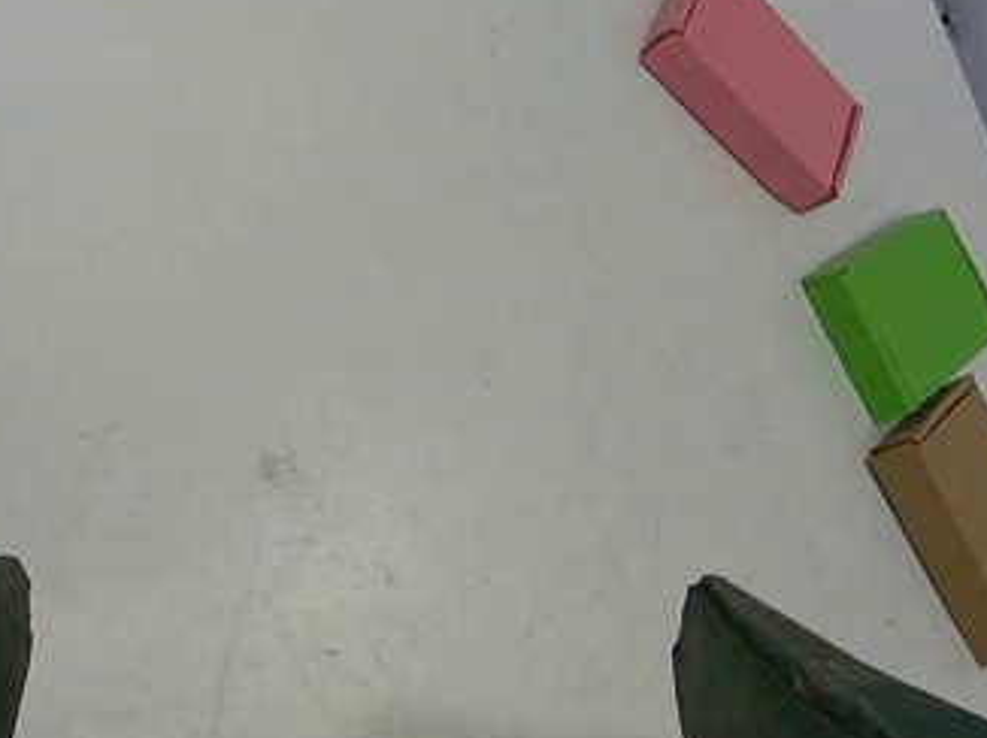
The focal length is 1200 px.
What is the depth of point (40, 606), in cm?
36.2
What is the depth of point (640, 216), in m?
0.569
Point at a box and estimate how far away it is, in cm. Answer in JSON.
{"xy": [719, 49], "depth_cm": 60.2}
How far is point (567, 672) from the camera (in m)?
0.468
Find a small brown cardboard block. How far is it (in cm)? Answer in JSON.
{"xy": [949, 473], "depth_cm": 60.5}
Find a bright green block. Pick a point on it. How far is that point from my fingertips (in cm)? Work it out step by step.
Where the fingertips would meet: pixel (347, 595), depth ≈ 14.9 cm
Bright green block: pixel (909, 310), depth ≈ 63.5 cm
Ahead = object depth − fingertip depth = 63.5 − 14.9 = 48.6 cm
Right of the fingertips ≈ 28.5 cm
Down from the fingertips ≈ -9.6 cm
Straight-line distance = √(ahead² + right² + down²) = √(48.6² + 28.5² + (-9.6)²) = 57.2 cm
